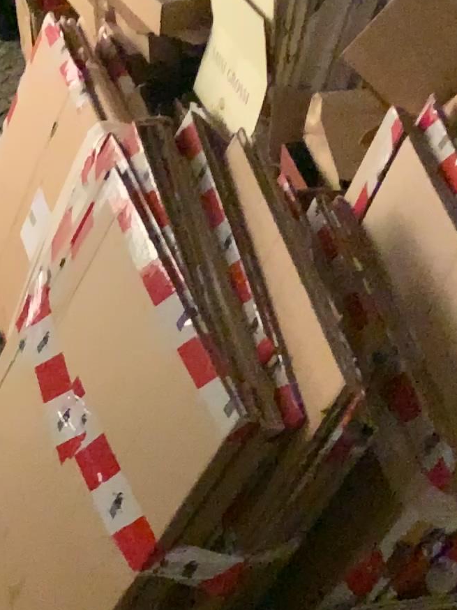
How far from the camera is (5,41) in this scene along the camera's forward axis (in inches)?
138

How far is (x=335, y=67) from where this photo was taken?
1.96 meters

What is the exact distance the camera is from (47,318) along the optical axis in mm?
1639

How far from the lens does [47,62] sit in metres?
2.33

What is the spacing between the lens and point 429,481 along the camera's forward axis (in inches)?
51.4

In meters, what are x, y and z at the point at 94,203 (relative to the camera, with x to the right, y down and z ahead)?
(-0.19, -0.15, 1.61)

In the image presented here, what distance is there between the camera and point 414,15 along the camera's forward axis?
5.17 ft

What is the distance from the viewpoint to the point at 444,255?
55.5 inches

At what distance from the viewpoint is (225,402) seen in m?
1.25

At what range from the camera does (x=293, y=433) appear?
125 centimetres

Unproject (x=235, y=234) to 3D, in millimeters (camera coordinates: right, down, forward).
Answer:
(9, -91, 1449)

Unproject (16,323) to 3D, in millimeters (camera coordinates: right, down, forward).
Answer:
(-379, 34, 1969)
